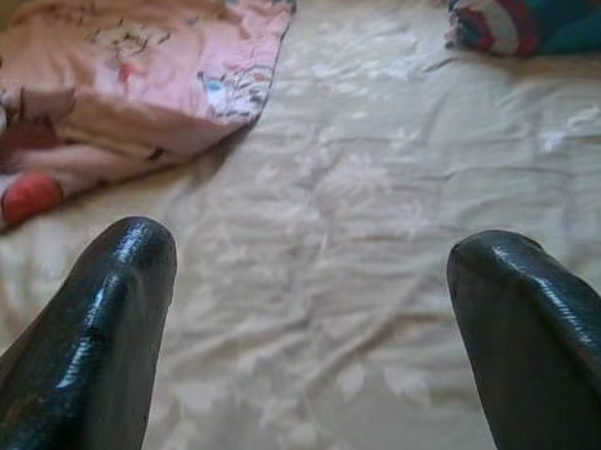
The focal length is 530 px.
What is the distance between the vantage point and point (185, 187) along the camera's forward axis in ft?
2.034

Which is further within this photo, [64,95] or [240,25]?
[240,25]

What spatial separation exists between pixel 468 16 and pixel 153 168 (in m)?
0.588

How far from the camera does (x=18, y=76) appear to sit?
873 mm

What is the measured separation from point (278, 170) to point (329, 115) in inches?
6.42

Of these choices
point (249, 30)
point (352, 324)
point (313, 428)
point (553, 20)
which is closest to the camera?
point (313, 428)

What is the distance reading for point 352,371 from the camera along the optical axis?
401 millimetres

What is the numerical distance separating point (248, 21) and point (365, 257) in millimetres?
732

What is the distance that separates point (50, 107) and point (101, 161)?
97 mm

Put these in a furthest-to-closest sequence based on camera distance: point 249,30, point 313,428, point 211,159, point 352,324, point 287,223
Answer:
point 249,30 > point 211,159 > point 287,223 > point 352,324 > point 313,428

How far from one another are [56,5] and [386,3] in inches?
30.07

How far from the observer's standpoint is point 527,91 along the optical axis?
0.776 meters

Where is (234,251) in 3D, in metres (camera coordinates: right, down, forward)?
(-0.068, 0.027, 0.522)

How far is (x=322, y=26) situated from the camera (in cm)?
107.5

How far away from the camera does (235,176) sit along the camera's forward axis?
636mm

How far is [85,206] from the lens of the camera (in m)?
0.588

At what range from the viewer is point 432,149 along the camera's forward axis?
2.189 feet

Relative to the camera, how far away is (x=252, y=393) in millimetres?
387

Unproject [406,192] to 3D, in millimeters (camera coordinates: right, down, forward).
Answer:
(117, -36, 592)

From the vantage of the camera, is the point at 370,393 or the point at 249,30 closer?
the point at 370,393

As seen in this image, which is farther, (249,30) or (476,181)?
(249,30)

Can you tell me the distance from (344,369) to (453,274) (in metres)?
0.314

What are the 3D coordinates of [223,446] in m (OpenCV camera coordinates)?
(-0.054, 0.153, 0.354)
